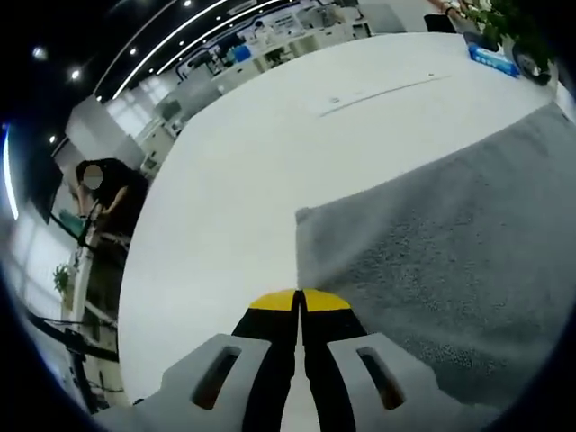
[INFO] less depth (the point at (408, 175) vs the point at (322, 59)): point at (408, 175)
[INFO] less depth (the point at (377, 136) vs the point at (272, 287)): point at (272, 287)
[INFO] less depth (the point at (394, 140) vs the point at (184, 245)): point at (394, 140)
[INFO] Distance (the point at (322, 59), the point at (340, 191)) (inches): 21
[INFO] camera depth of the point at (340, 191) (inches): 6
